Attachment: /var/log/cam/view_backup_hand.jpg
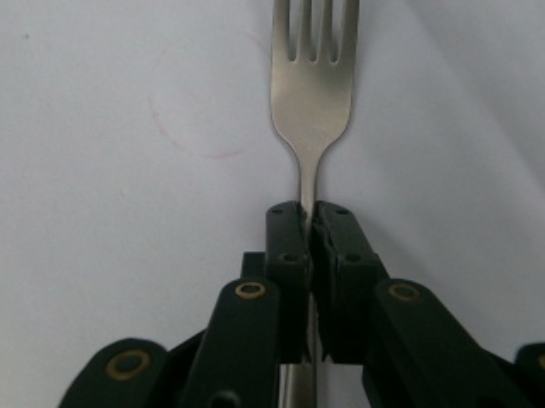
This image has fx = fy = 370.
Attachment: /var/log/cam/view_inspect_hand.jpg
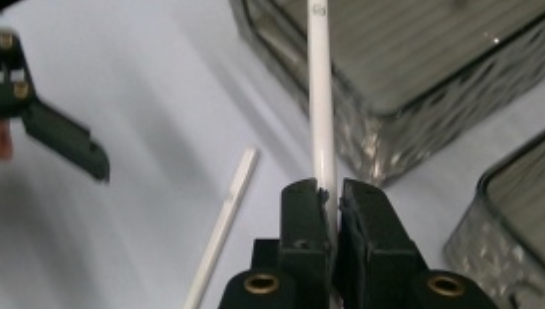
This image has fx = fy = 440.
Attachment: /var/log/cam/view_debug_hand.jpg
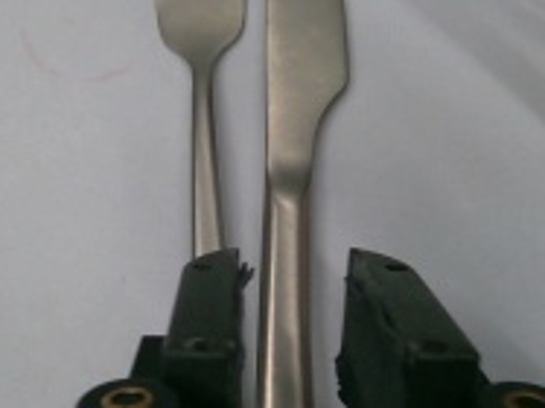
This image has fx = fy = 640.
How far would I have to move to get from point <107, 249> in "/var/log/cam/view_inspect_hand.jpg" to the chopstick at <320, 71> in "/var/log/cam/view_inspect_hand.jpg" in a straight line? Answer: about 0.188 m
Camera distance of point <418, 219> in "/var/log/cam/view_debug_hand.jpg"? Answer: about 0.150 m
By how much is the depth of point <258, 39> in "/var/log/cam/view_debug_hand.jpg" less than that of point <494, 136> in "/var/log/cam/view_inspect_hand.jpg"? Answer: 0.068 m
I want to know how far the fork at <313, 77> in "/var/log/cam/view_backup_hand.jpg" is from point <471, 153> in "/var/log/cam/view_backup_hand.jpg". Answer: about 0.050 m
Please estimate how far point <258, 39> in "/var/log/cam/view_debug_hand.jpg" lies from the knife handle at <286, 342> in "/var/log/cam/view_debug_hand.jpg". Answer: about 0.079 m
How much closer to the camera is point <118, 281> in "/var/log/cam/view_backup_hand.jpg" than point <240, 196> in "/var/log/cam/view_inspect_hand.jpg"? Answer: 0.136 m
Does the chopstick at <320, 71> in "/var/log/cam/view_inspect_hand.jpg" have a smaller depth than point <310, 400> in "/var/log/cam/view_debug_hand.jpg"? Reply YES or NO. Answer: YES
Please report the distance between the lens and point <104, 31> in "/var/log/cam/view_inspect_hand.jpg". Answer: about 0.328 m
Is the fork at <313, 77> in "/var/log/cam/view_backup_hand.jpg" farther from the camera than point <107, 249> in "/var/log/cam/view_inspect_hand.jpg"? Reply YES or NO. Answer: NO
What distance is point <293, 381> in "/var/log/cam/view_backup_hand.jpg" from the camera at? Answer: about 0.088 m
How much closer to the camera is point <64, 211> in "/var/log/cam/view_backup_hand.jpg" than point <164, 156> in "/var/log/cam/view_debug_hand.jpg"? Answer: 0.046 m
